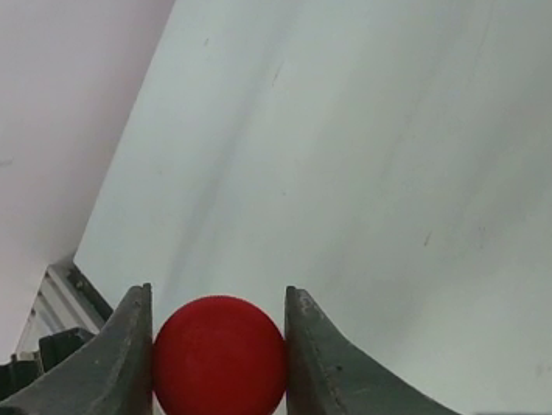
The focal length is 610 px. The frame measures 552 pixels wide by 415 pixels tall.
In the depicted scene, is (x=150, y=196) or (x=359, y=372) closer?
(x=359, y=372)

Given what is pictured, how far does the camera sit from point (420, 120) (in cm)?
46.4

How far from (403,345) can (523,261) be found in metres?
0.100

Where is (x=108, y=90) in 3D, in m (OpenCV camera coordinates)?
(-0.229, -0.158, 0.818)

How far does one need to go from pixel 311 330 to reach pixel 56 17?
73.9 cm

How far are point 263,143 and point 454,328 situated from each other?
0.863 ft

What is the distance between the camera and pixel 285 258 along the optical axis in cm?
52.9

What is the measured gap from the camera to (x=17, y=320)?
85.8cm

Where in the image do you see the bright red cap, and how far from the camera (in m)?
(220,367), 0.093 m

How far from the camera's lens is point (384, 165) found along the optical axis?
47.7 centimetres

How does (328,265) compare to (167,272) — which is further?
(167,272)

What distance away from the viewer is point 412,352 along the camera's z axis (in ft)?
1.383

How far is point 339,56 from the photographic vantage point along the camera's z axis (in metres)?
0.541

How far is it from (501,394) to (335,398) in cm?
33.2

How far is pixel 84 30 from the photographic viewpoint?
2.525ft

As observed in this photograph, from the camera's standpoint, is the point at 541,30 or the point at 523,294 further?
the point at 541,30

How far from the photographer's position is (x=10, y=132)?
756 mm

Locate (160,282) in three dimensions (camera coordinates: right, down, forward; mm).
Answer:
(-126, 81, 652)
